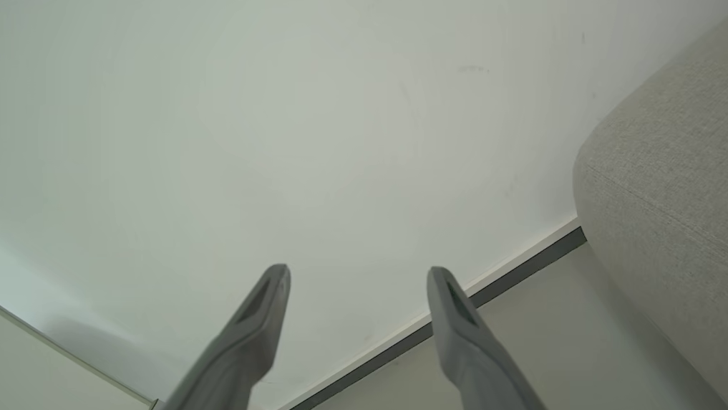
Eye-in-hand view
- How far back from the lens is the spot at [562, 58] (metres)? Leave out the unit.
= 0.598
- Checking: how far is the spot at [464, 87] from my camera right now (metres)? Leave out the unit.
= 0.622
- The spot at [218, 284] and the spot at [464, 87]: distance (metres)? Leave out the unit.
= 0.667
- depth of the spot at [391, 329]
Answer in metres. Leave out the unit.
= 0.845
- i need the depth for the spot at [96, 370]
Answer in metres. Leave out the unit.
= 0.773
- Measure the straight-line distance from the spot at [346, 115] to the spot at [96, 370]. Answer in metres. Leave out the unit.
= 0.824
- Would you say the spot at [218, 284] or the spot at [346, 115] is farther from the camera?
= spot at [218, 284]
